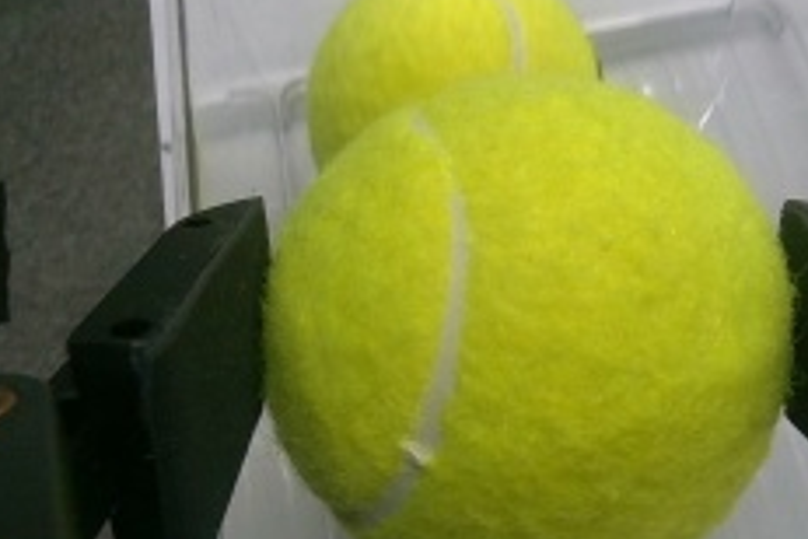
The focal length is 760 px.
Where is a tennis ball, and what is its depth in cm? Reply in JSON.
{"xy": [529, 288], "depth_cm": 8.0}
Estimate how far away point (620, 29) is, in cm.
22.1
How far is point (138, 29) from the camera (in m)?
1.08
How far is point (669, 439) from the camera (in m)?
0.08
